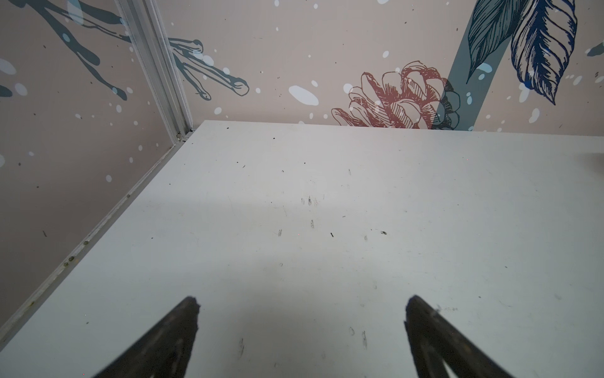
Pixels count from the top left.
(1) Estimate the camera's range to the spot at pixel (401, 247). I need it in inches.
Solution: 9.2 inches from the camera.
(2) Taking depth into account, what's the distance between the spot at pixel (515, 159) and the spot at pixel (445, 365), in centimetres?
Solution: They're about 43.8 centimetres apart.
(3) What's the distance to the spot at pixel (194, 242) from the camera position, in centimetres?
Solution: Depth: 23.8 centimetres.
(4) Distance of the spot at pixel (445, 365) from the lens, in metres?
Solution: The depth is 0.074 metres.
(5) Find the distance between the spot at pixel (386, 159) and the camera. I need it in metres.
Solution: Close to 0.358 metres.
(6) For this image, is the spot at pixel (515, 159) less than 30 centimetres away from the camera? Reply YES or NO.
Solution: NO
